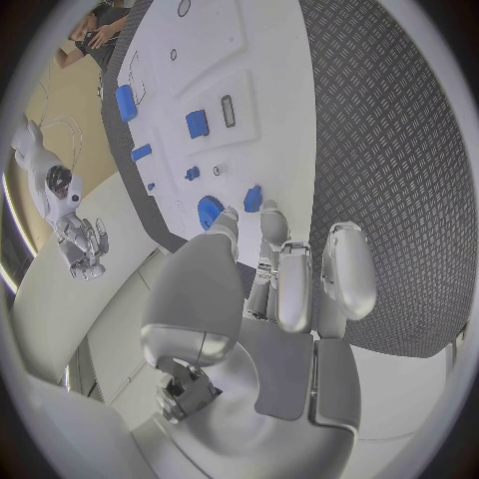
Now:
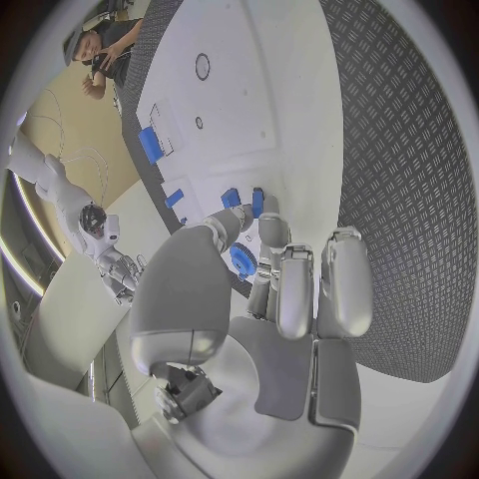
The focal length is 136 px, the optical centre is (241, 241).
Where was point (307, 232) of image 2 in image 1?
[284, 139]
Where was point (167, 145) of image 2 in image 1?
[140, 90]
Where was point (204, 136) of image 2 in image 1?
[177, 67]
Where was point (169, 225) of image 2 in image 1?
[139, 208]
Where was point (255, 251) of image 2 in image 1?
[225, 199]
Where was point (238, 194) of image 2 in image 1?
[204, 116]
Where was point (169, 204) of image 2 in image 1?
[134, 156]
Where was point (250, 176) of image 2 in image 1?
[219, 88]
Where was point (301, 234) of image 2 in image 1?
[277, 145]
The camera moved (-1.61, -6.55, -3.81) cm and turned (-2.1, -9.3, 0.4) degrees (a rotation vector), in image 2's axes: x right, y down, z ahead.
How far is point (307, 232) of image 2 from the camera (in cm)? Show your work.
Same point in image 1: (284, 139)
Lens distortion: too large to triangulate
Depth by eye ≈ 12.8 cm
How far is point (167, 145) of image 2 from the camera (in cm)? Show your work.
Same point in image 1: (140, 90)
Lens distortion: too large to triangulate
Depth by eye ≈ 17.4 cm
